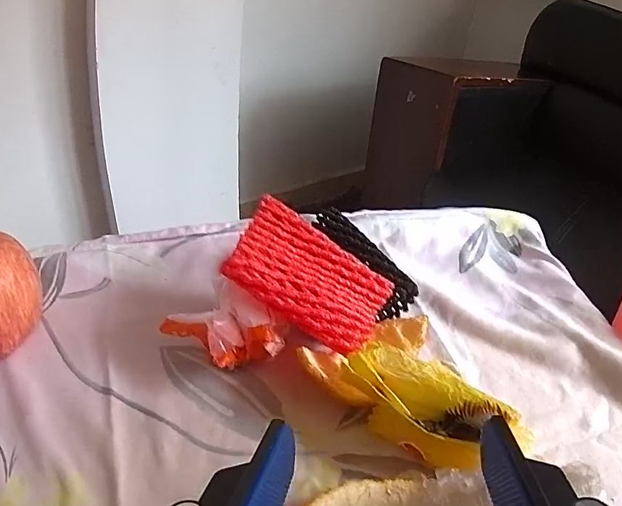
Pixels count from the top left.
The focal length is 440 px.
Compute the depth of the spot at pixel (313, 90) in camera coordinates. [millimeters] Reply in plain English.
From the lens, the spot at pixel (313, 90) is about 1214mm away.
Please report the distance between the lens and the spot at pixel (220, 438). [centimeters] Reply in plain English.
The spot at pixel (220, 438) sits 20.7cm from the camera.
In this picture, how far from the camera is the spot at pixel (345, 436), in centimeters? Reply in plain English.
The spot at pixel (345, 436) sits 21.1cm from the camera.
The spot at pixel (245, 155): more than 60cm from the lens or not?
Yes
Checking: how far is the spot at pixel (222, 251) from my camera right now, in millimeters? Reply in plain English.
The camera sees the spot at pixel (222, 251) at a depth of 325mm.
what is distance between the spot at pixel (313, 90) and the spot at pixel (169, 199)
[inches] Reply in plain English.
The Euclidean distance from the spot at pixel (313, 90) to the spot at pixel (169, 199) measures 23.0in.
